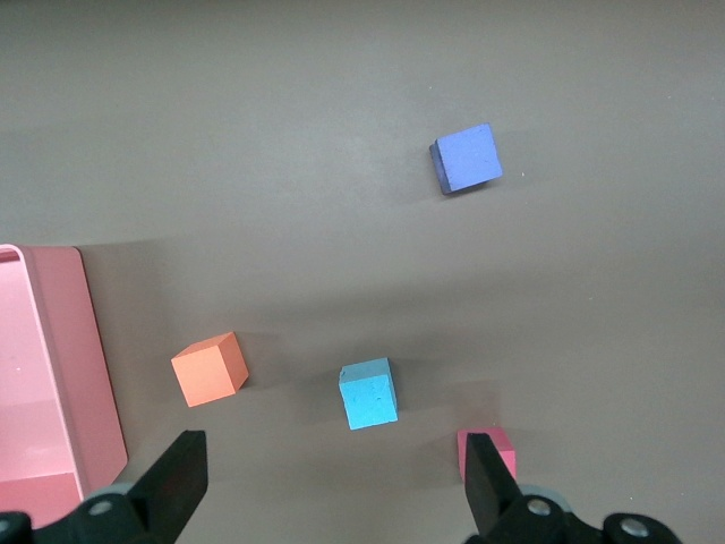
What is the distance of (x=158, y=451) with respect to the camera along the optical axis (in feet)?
1.937

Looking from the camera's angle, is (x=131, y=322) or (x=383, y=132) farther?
(x=131, y=322)

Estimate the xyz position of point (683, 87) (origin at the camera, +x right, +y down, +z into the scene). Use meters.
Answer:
(0.374, -0.223, 0.513)

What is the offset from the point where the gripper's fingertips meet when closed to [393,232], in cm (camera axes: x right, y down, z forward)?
(4.4, -11.7, 37.8)

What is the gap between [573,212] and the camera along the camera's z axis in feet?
1.756

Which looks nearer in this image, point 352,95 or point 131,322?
point 352,95

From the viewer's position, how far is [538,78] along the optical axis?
20.22 inches

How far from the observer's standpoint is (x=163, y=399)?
0.579 metres

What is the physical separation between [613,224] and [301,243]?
38.5 centimetres

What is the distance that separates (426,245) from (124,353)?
41.6 cm

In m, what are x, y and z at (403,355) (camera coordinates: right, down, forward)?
(0.049, 0.101, 0.565)

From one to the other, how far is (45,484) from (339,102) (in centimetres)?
62.2

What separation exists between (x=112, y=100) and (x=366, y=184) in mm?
322

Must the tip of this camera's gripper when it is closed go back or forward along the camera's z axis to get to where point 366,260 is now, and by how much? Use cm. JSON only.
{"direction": "forward", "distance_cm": 38.3}

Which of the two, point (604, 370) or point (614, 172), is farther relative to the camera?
point (604, 370)

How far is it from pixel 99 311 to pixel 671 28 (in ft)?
2.538

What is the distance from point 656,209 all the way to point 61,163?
0.733 metres

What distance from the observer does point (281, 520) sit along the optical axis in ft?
1.978

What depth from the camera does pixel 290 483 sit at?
0.594 metres

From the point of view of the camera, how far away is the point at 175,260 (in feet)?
1.808

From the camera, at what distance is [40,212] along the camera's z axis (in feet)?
1.786

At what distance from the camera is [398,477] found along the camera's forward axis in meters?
0.591

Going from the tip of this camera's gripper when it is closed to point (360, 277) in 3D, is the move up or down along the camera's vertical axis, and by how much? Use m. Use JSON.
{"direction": "up", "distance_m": 0.062}

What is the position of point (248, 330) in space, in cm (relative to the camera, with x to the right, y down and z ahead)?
(-15.1, 6.8, 56.3)

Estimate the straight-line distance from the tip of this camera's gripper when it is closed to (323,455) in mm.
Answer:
461
